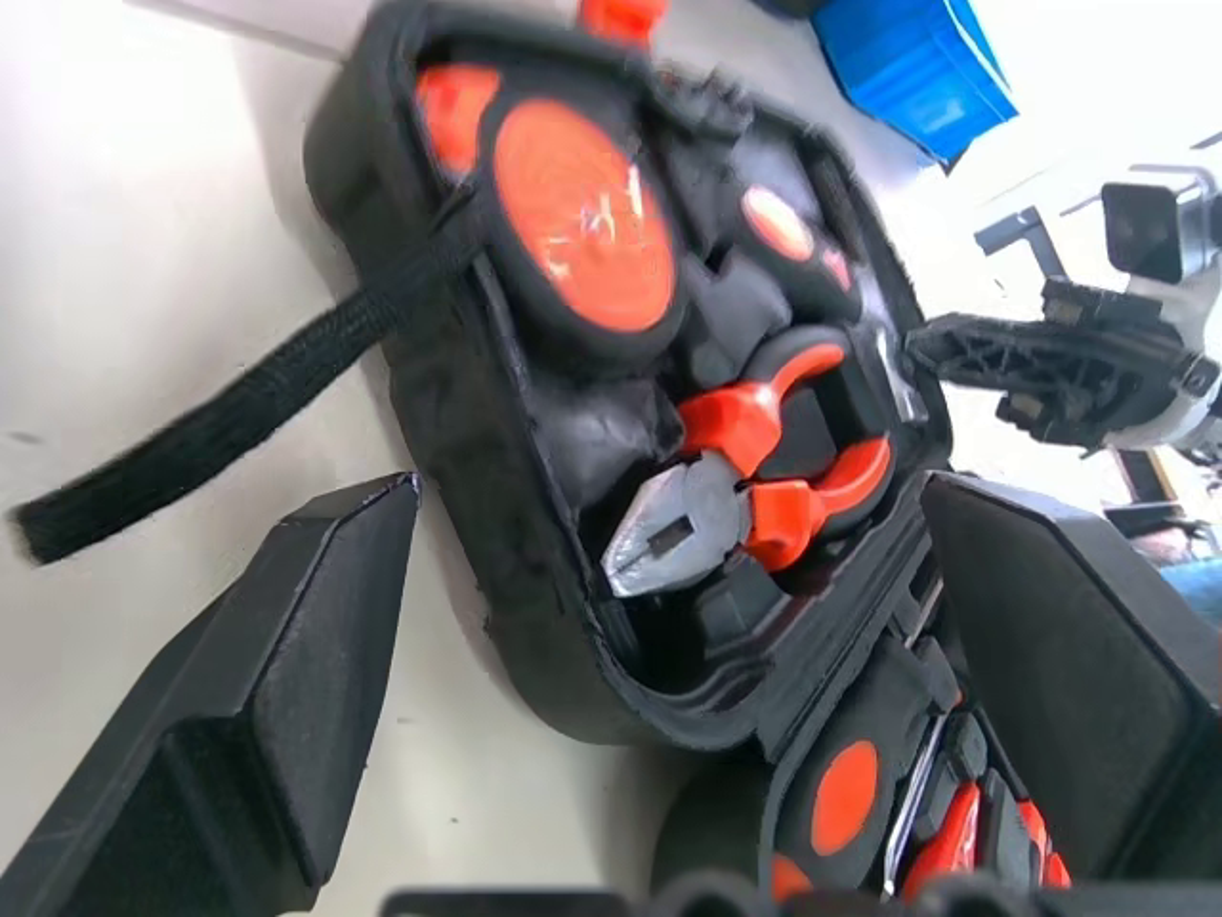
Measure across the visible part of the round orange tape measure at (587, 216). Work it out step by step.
True size ≈ 4.8 cm
Edge pixels: (516, 107), (655, 322)
Size in pixels = sqrt((655 - 516)^2 + (322 - 107)^2) = 256 px
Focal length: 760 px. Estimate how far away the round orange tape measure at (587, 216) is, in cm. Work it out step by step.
Depth = focal length * true size / size in pixels = 760 * 4.8 / 256 = 14.2 cm
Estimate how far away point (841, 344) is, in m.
0.232
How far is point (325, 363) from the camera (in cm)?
10.6
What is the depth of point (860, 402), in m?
0.241
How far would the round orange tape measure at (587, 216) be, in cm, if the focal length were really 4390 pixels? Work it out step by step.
Depth = focal length * true size / size in pixels = 4390 * 4.8 / 256 = 82.3 cm
